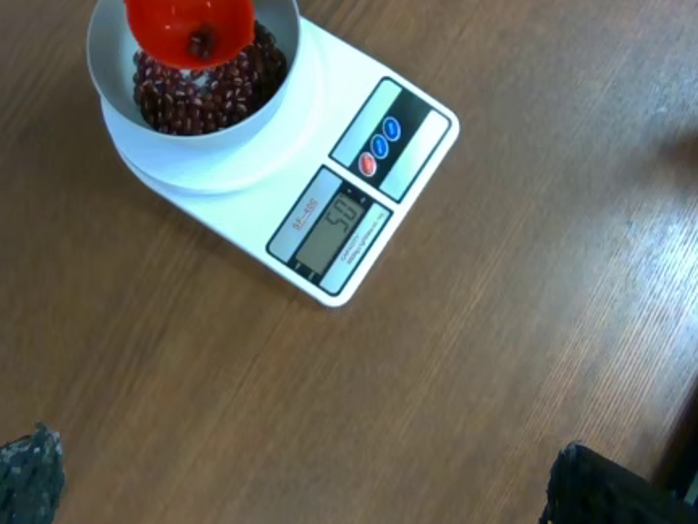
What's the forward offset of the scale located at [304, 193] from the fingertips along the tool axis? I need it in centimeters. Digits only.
25.8
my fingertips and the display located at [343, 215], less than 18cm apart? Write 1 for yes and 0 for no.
0
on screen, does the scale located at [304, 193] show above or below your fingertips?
above
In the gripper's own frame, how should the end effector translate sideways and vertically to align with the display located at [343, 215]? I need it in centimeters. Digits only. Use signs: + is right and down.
[1.9, 3.8]
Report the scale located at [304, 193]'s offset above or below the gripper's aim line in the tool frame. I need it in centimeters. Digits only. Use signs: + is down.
2.4
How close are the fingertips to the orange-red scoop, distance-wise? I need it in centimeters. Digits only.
24.7
